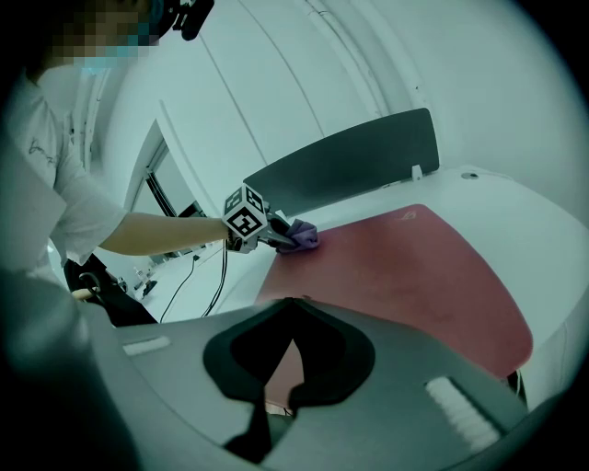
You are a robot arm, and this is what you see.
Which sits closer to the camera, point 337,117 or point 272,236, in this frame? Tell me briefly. Between point 272,236 and point 337,117, the nearer to the camera turns out to be point 272,236.
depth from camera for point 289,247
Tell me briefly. The estimated depth of point 289,247 from the camera is 14.4 inches.
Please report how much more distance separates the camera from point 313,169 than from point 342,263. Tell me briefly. The depth of point 313,169 exceeds that of point 342,263 by 8.9 inches.
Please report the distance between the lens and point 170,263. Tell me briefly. In camera coordinates, point 170,263 has a depth of 44.1 inches.
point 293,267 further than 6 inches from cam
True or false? True.
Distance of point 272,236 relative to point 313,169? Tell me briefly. Point 272,236 lies at a distance from point 313,169 of about 13.3 inches.
